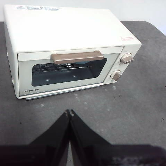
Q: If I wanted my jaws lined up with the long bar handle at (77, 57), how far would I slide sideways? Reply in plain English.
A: With respect to the gripper tips, the lateral displacement of the long bar handle at (77, 57) is 1.9 cm to the right.
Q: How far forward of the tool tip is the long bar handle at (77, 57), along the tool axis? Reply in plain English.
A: Depth-wise, along the approach, the long bar handle at (77, 57) lies in front of the fingers by 27.4 cm.
